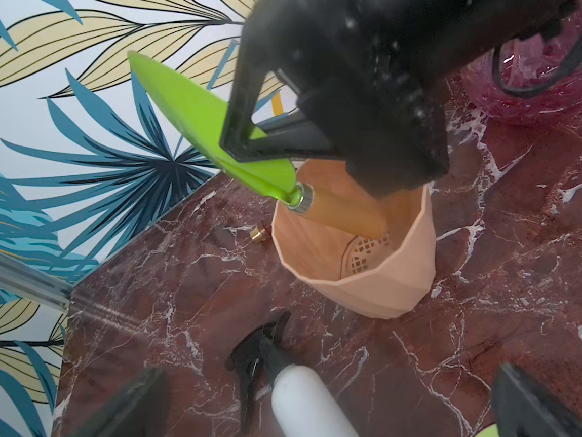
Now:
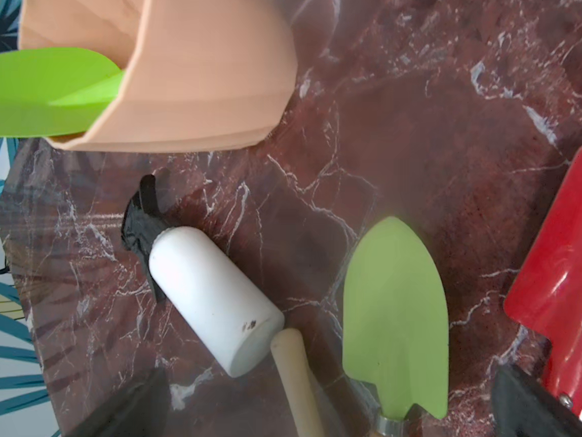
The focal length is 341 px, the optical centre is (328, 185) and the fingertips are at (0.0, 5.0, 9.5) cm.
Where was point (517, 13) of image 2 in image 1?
out of view
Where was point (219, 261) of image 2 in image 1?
[338, 411]
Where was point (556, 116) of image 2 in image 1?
out of view
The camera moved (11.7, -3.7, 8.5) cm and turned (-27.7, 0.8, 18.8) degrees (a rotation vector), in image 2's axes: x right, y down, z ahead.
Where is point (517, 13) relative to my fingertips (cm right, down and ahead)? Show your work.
Same point in image 1: out of view, so can't triangulate
Depth ≈ 17.9 cm
Right of the camera ≈ 10.0 cm
Down from the camera ≈ -8.5 cm
Offset = (right, down, depth) - fingertips = (10.0, -8.5, 17.9) - (0.0, 5.0, 9.5) = (10.0, -13.5, 8.4) cm
Between the fingers? no
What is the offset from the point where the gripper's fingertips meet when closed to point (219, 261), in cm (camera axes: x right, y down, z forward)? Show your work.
Same point in image 1: (338, 411)
Lens distortion: small
Without the rotation = (338, 411) rotated by (27.7, -0.8, -18.8) degrees = (368, 211)
Disparity in x = 368 - 219 = 149 px
Pixels from centre = 368 - 328 = 40 px
Depth = (focal length × move right - pixels from centre × move ahead) / disparity = (341 × 11.7 - 40 × 8.5) / 149 = (3989.7 - 340) / 149 = 3649.7 / 149 = 24.5 cm
Right of the camera ≈ -7.9 cm
Down from the camera ≈ 5.1 cm
Offset = (right, down, depth) - fingertips = (-7.9, 5.1, 24.5) - (0.0, 5.0, 9.5) = (-7.9, 0.1, 15.0) cm
Between the fingers? no
